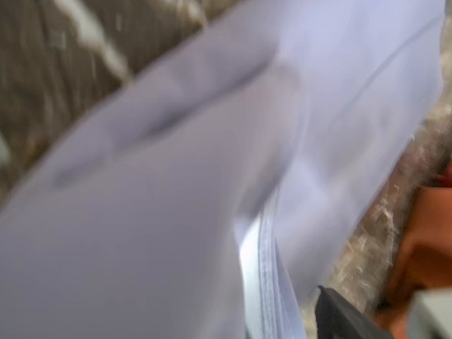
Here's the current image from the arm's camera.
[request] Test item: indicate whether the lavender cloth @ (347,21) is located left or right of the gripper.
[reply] right
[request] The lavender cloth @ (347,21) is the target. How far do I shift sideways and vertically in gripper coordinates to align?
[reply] right by 81mm, up by 88mm
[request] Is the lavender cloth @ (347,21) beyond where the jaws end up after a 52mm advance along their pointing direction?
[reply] yes
